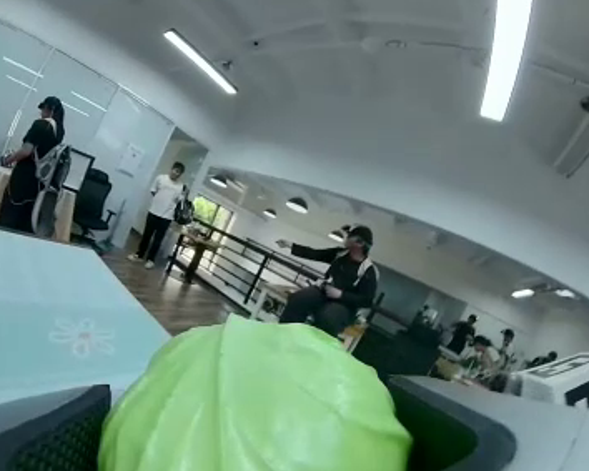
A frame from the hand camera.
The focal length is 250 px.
deeper object, the point at (180, 107) vs the point at (187, 50) ... point at (180, 107)
camera-to-point at (15, 235) distance (meters) ... 0.61
distant one of the point at (153, 278), the point at (433, 65) ... point at (153, 278)
distance from camera to the point at (102, 205) (meters) ... 2.84
lens-to-point at (466, 183) distance (meters) ... 2.78
